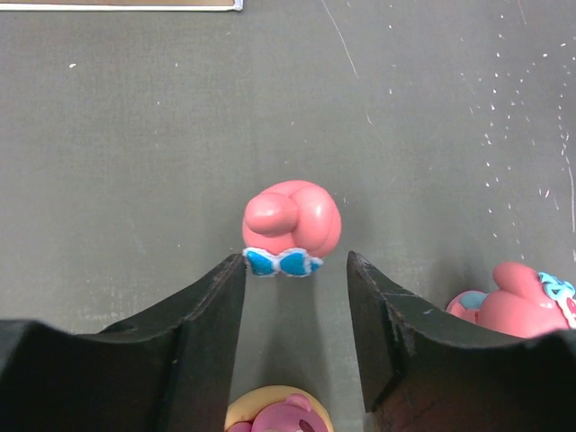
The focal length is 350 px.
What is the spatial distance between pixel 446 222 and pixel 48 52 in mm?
261

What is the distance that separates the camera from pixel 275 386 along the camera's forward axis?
0.545ft

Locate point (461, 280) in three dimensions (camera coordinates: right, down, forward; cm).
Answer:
(9.2, 3.5, 19.0)

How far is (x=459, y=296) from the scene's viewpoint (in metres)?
0.185

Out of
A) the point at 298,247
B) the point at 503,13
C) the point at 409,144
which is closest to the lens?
the point at 298,247

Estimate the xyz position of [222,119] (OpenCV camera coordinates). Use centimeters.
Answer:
(-4.1, -5.8, 20.8)

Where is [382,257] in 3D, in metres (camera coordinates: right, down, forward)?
(0.049, 0.023, 0.192)

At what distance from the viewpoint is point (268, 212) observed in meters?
0.124

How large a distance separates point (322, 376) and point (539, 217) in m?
0.152

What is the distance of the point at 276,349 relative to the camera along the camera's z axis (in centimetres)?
17.9

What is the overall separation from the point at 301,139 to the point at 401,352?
15.7 cm

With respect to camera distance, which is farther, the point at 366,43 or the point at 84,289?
the point at 366,43

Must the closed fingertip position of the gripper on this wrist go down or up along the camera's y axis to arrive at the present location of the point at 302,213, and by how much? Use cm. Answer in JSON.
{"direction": "up", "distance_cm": 2.0}

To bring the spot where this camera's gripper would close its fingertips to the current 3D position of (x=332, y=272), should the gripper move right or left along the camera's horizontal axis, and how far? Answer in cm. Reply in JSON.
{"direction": "right", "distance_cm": 2.1}

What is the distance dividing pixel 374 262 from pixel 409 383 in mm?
129

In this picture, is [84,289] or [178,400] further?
[84,289]

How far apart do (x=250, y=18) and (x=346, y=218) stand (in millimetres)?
144

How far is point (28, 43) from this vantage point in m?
0.216

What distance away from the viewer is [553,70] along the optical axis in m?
0.224

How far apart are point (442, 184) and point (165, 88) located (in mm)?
174

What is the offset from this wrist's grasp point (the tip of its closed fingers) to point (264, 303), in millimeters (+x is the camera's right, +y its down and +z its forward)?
(-16, 26, 35)

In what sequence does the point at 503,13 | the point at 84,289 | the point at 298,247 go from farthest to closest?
1. the point at 503,13
2. the point at 84,289
3. the point at 298,247

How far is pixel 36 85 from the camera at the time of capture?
0.688ft

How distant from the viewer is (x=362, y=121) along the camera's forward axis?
21.1 centimetres

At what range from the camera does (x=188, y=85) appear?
213mm

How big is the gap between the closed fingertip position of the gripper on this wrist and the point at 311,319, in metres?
0.049

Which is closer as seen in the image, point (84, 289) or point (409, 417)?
point (409, 417)
